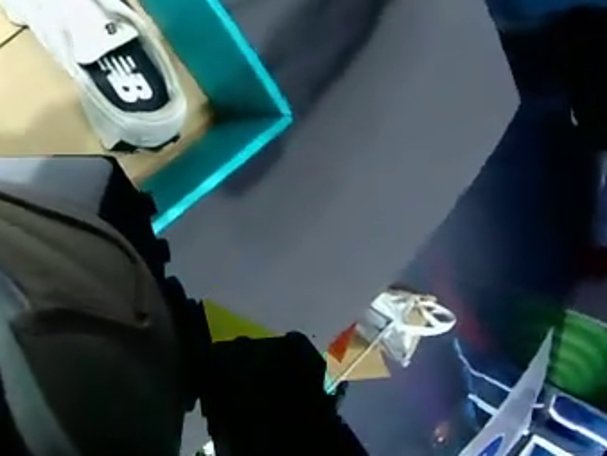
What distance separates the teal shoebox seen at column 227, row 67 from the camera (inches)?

About 11.8 inches.

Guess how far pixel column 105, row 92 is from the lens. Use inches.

About 11.4 inches.

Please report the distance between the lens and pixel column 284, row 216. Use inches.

About 19.0 inches.

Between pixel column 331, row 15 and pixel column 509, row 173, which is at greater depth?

Pixel column 509, row 173.

